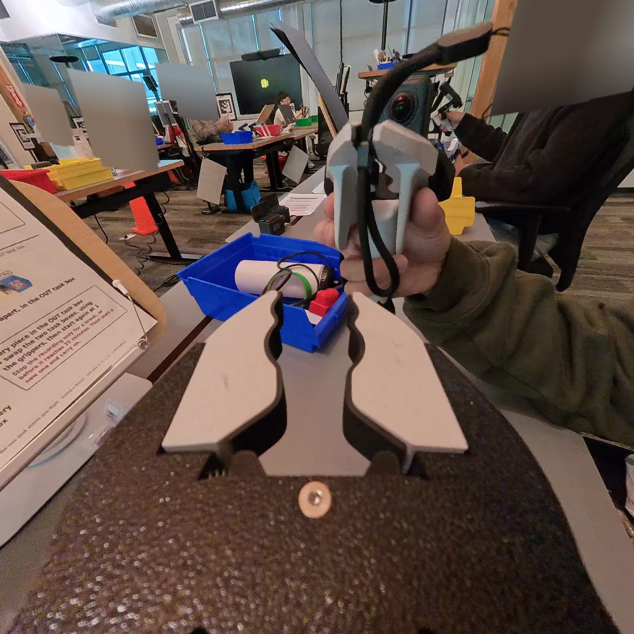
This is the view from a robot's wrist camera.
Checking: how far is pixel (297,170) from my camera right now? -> 400.5 centimetres
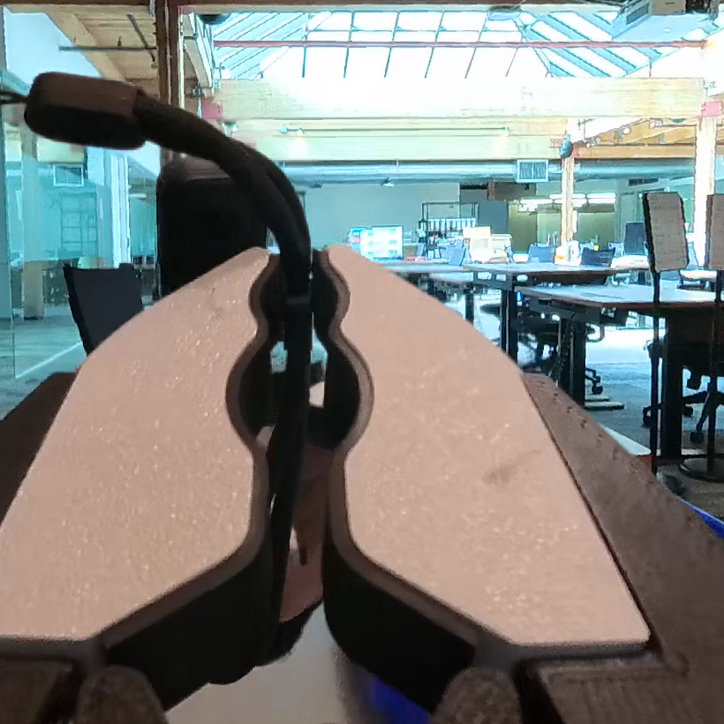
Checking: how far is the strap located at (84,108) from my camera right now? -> 10.4 centimetres
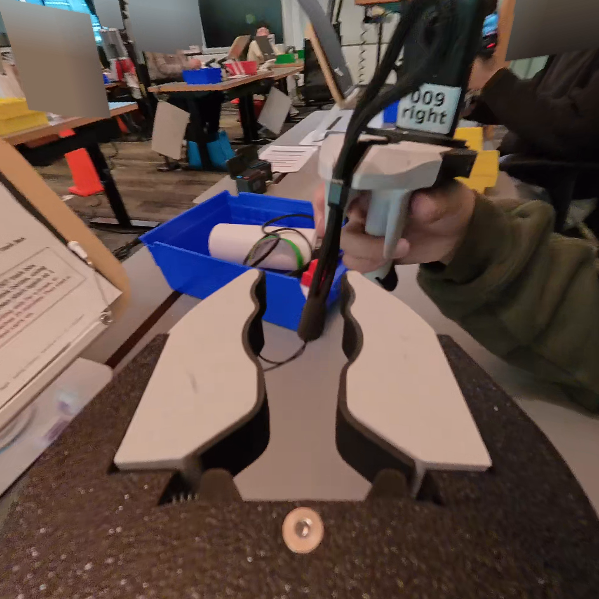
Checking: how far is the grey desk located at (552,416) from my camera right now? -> 33.8 centimetres
